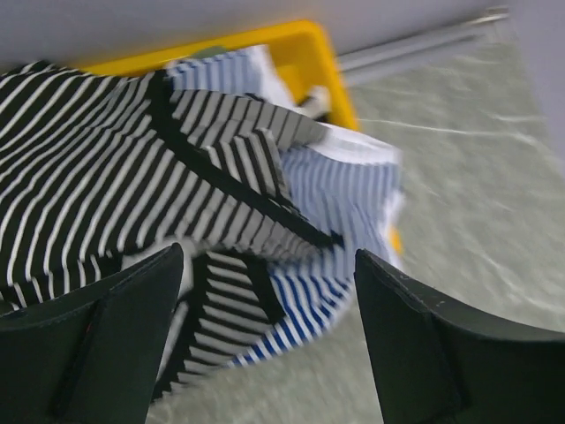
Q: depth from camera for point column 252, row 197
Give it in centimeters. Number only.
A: 21.6
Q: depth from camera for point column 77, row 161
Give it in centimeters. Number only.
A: 21.8
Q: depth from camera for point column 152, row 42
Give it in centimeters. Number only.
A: 27.8
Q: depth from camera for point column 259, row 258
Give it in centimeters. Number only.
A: 23.5
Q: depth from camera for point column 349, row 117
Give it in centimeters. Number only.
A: 33.8
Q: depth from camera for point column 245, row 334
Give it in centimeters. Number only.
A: 23.2
